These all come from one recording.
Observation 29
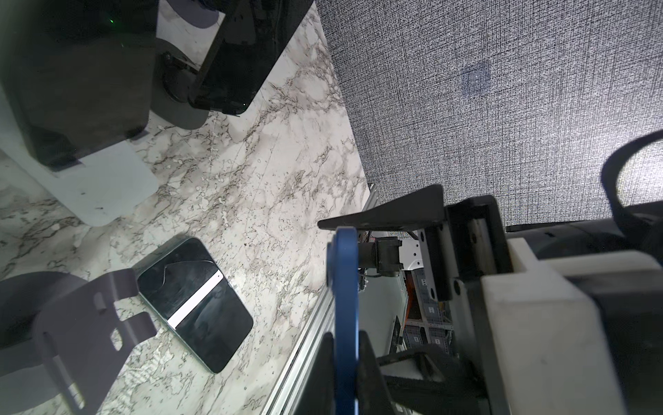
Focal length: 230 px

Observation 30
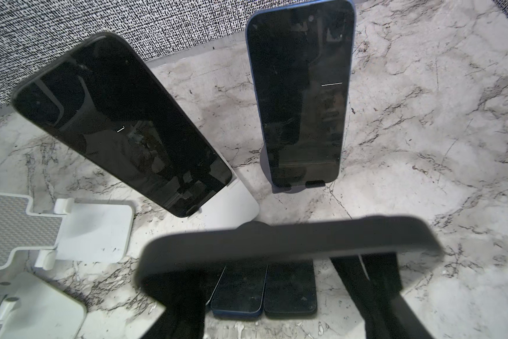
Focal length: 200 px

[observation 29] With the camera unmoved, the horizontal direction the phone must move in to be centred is right.
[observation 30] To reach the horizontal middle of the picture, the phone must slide right.
